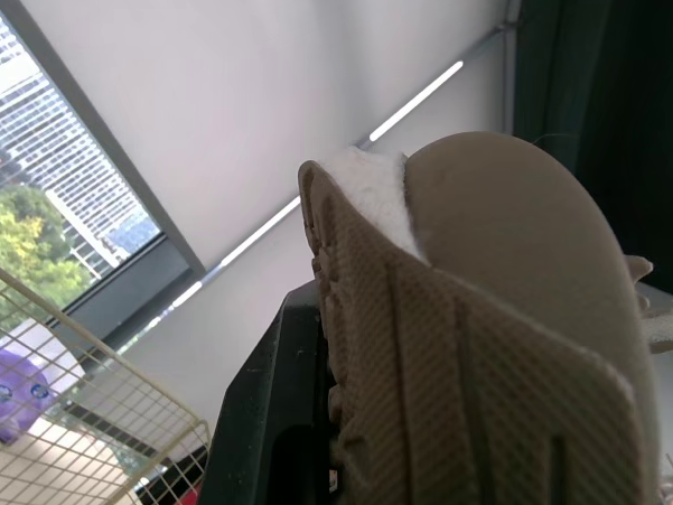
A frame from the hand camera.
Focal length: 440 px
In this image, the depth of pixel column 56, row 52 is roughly 76.5 centimeters.
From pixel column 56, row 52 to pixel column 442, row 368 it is 94.8 centimeters.
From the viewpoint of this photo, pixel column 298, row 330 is 7.2 centimeters away.
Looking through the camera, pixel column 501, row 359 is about 5.2 centimeters away.
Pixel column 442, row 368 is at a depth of 5.4 centimeters.
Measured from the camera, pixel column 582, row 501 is 4.8 centimeters away.
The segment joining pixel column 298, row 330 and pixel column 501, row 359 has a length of 3.2 centimeters.
